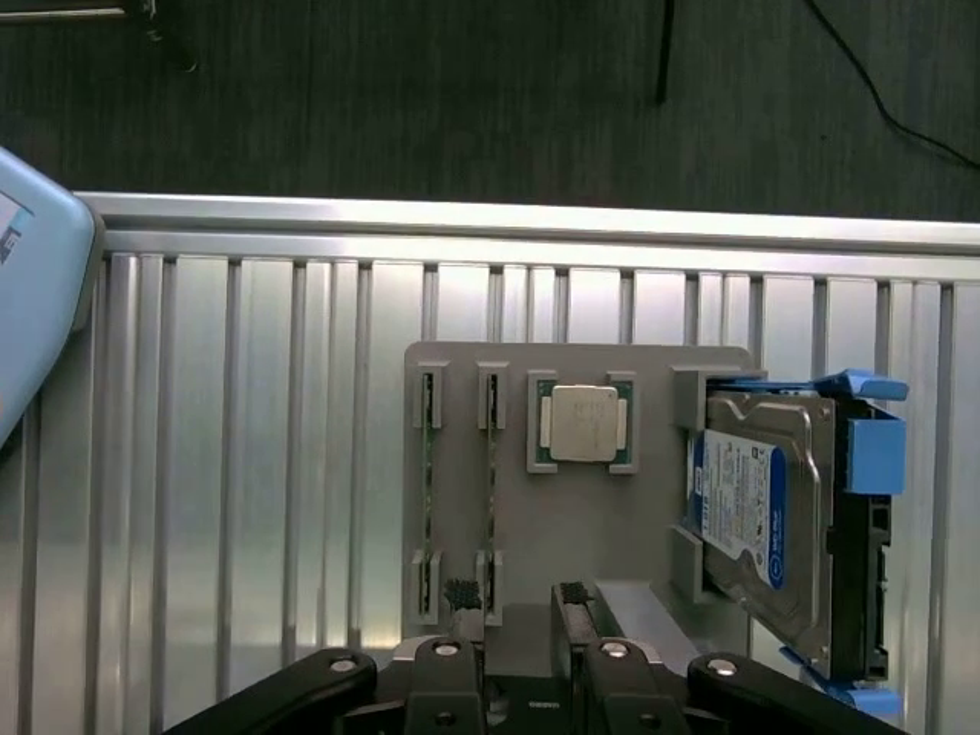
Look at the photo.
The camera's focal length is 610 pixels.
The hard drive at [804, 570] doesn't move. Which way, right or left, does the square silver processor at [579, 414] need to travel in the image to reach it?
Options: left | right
right
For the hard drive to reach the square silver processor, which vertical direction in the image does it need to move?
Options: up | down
up
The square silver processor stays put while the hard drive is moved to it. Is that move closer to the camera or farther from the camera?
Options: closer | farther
farther
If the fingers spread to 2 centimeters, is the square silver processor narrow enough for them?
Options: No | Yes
No
